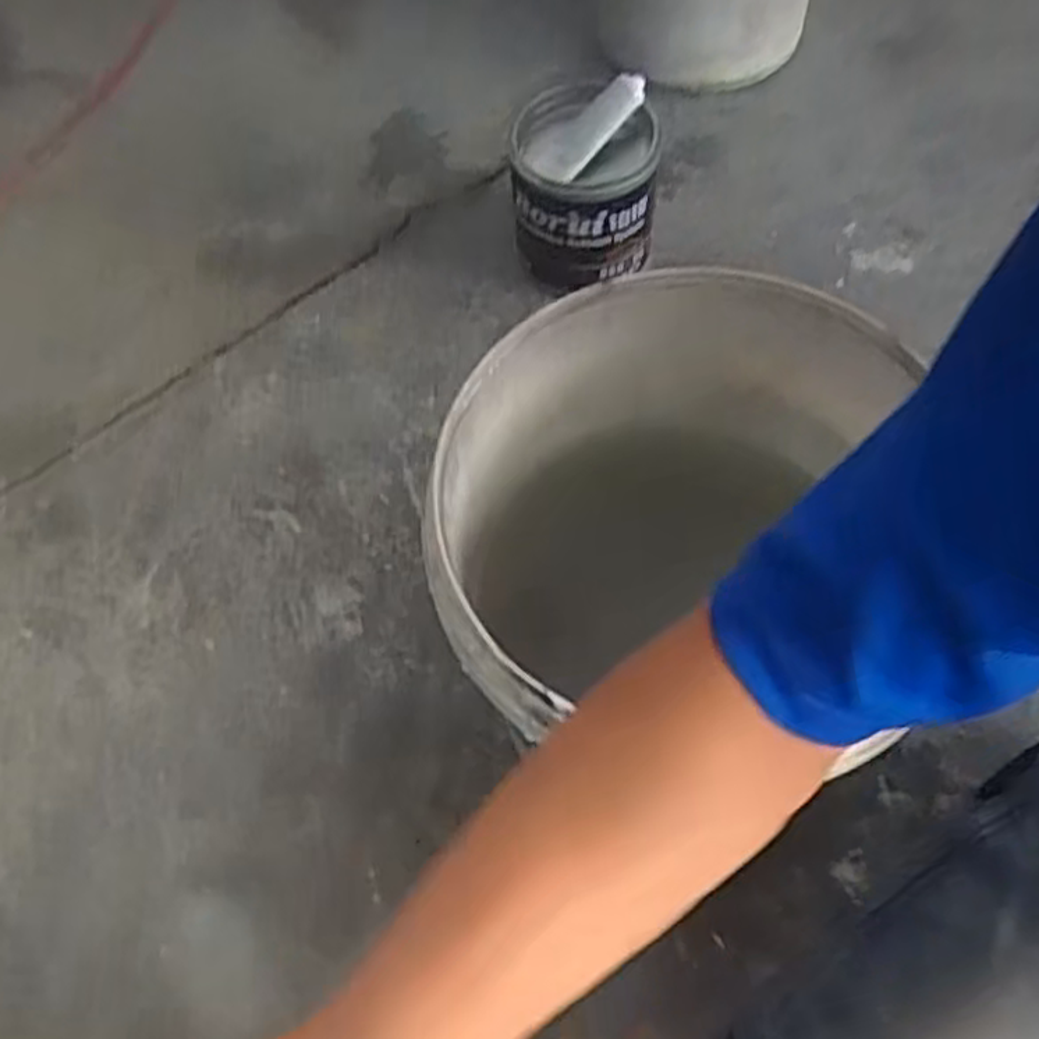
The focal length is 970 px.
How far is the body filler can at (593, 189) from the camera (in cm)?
104.3
